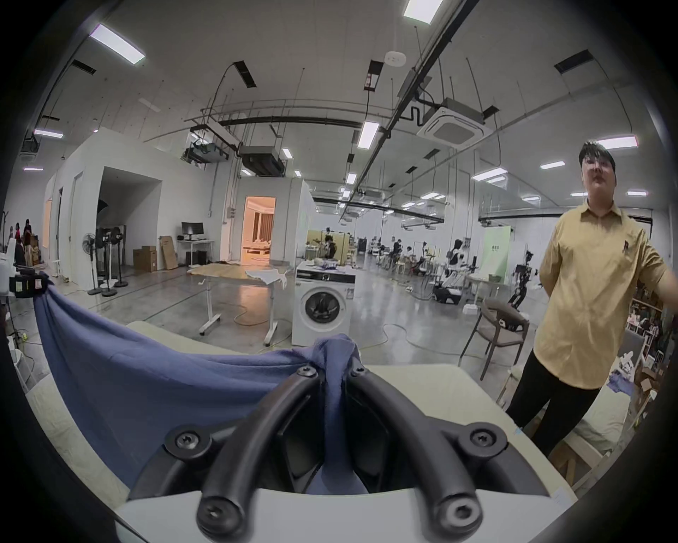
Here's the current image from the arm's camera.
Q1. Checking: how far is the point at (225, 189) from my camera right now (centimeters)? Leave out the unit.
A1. 537.1

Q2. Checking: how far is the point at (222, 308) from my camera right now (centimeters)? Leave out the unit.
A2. 261.1

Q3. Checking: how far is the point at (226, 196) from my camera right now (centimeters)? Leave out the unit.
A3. 545.5

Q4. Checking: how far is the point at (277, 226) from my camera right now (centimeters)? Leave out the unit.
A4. 641.5

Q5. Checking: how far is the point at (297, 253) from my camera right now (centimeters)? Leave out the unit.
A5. 687.4

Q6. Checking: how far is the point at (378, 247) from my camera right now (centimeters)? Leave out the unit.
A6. 790.7

